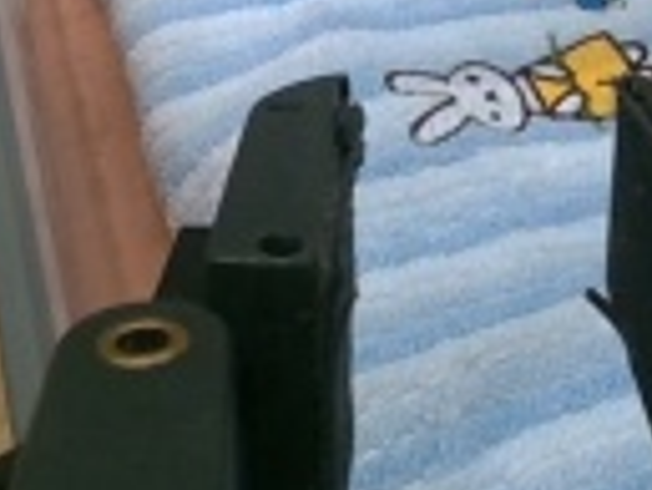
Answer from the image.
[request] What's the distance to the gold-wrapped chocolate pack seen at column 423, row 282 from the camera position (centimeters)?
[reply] I can't answer that: there isn't a gold-wrapped chocolate pack in the photo.
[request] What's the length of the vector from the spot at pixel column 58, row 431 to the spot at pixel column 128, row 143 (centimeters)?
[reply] The distance of the spot at pixel column 58, row 431 from the spot at pixel column 128, row 143 is about 18.4 centimetres.
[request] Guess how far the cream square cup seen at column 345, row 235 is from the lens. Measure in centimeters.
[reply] I can't answer that: there isn't a cream square cup in the photo.
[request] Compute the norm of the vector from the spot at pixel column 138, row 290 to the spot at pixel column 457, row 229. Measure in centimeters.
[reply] In the real scene, the spot at pixel column 138, row 290 and the spot at pixel column 457, row 229 are separated by 6.4 centimetres, point to point.
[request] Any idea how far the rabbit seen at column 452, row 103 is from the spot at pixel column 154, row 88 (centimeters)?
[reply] Going straight from the rabbit seen at column 452, row 103 to the spot at pixel column 154, row 88 covers 6.3 centimetres.
